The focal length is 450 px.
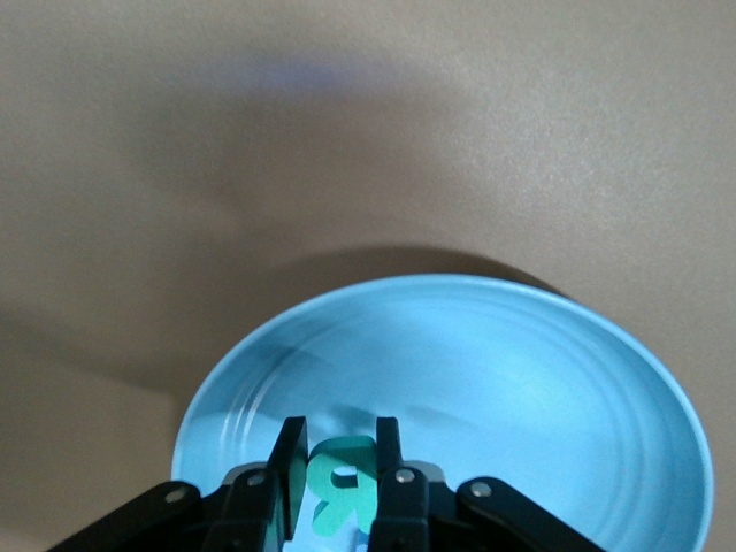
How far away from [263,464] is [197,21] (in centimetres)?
13.6

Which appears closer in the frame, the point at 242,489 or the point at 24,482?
the point at 242,489

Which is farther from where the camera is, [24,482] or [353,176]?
[24,482]

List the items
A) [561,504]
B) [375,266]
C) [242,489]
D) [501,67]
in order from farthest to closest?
[561,504], [375,266], [501,67], [242,489]

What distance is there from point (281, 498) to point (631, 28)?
0.167 metres

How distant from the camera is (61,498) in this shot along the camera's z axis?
0.663 feet

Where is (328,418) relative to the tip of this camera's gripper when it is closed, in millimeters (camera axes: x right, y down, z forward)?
(-6, -4, 12)

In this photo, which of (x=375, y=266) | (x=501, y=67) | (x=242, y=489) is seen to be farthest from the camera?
(x=375, y=266)

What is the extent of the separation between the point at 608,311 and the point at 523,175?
0.059 meters

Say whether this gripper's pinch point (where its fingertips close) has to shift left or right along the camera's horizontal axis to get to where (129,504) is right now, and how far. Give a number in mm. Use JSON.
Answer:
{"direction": "left", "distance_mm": 47}

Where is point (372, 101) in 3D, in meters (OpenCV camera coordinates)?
(0.000, -0.056, 0.141)

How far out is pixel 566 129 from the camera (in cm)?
14.0

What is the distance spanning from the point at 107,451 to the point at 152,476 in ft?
0.073

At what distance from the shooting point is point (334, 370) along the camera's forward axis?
0.169 m

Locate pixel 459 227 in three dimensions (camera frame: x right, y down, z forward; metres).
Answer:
(0.030, -0.017, 0.152)

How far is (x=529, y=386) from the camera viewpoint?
16.7 centimetres

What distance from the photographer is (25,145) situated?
15.2 cm

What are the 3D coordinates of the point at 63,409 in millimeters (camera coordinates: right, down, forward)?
(-130, 56, 186)

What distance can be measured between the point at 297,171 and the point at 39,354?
0.131 meters

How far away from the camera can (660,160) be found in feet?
0.465

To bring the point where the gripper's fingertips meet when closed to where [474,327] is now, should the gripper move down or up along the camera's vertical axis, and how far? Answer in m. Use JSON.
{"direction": "up", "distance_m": 0.042}

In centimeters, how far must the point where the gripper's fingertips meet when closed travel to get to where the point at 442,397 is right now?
4.1

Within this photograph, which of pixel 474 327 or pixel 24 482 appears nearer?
pixel 474 327

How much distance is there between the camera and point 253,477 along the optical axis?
11.7 centimetres

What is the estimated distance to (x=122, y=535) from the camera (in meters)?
0.094

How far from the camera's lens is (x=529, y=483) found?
0.594 ft

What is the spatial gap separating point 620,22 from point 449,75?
0.052m
